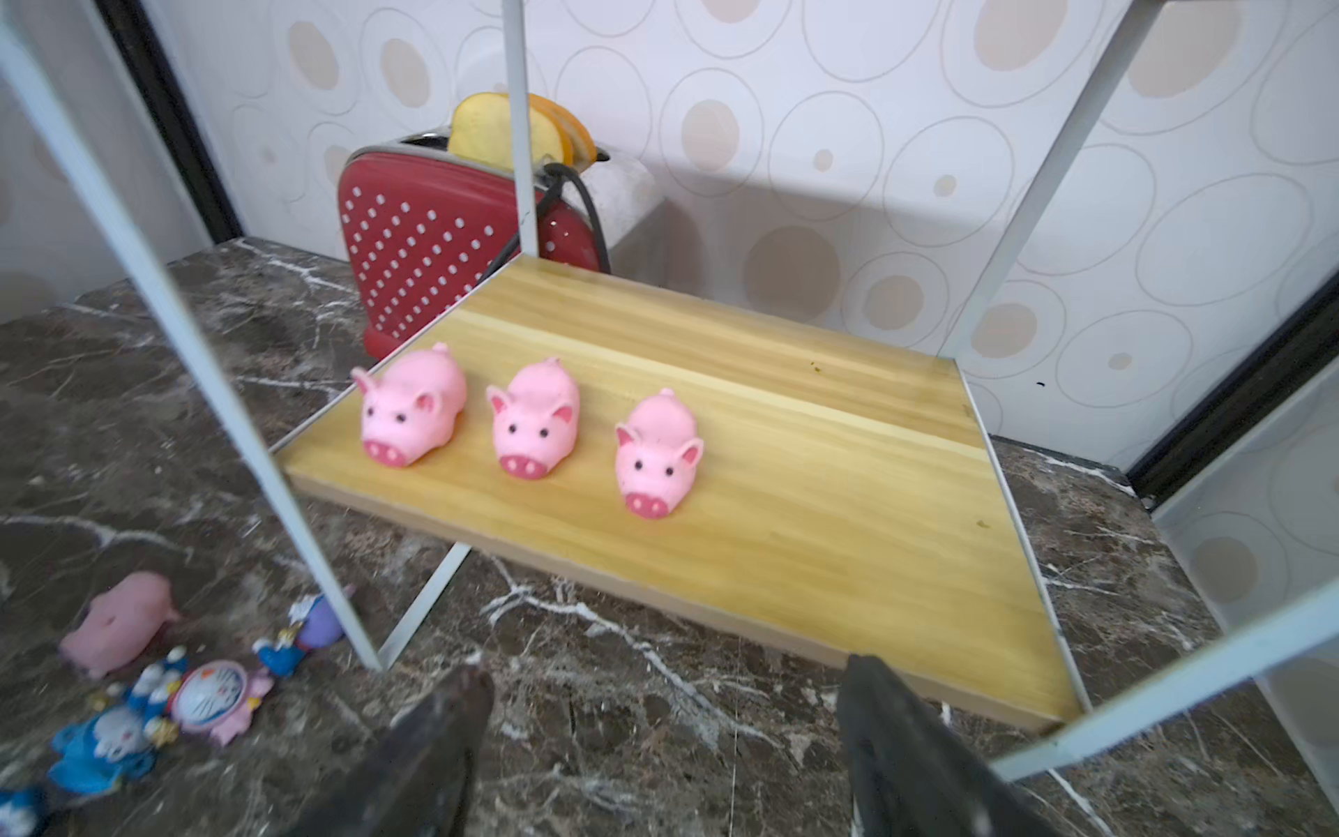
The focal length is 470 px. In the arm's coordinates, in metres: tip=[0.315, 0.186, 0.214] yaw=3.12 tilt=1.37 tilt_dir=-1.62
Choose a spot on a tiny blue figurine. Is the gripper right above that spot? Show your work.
Tiny blue figurine: pixel (114, 751)
Where the gripper would land: below the picture
Offset right in the picture ≈ -0.239 m
Offset up in the picture ≈ 0.034 m
Picture right, in the arm's axes = (cos(yaw), sin(yaw)) = (cos(3.12), sin(3.12)) = (-1.000, 0.022)
Picture up, in the arm's axes = (-sin(yaw), cos(yaw)) = (-0.022, -1.000)
Move = offset right × picture right + offset up × picture up = -0.239 × (-1.000, 0.022) + 0.034 × (-0.022, -1.000) = (0.238, -0.039) m
Target = tip + move = (0.315, 0.186) + (0.238, -0.039) = (0.553, 0.147) m
Length of the move = √(0.238² + (-0.039)²) = 0.241 m
Lined up (within 0.02 m)? 0.241 ≥ 0.02, so no
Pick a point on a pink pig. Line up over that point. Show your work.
Pink pig: pixel (415, 399)
Where the gripper would land: below the picture
Offset right in the picture ≈ -0.092 m
Offset up in the picture ≈ 0.093 m
Picture right, in the arm's axes = (cos(yaw), sin(yaw)) = (cos(3.12), sin(3.12)) = (-1.000, 0.022)
Picture up, in the arm's axes = (-sin(yaw), cos(yaw)) = (-0.022, -1.000)
Move = offset right × picture right + offset up × picture up = -0.092 × (-1.000, 0.022) + 0.093 × (-0.022, -1.000) = (0.090, -0.095) m
Target = tip + move = (0.315, 0.186) + (0.090, -0.095) = (0.405, 0.091) m
Length of the move = √(0.090² + (-0.095)²) = 0.131 m
Lined up before moving (within 0.02 m)? 0.131 ≥ 0.02, so no
